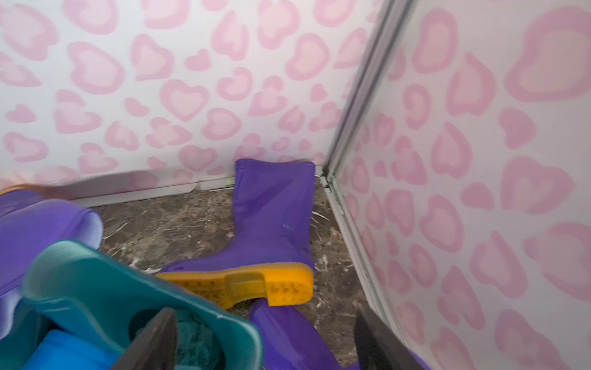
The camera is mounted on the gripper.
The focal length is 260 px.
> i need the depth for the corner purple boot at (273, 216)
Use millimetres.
457 millimeters
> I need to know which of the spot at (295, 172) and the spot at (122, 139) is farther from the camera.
The spot at (295, 172)
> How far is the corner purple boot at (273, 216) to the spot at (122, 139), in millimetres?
287 millimeters
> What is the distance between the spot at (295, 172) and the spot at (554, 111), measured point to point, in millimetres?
375 millimeters
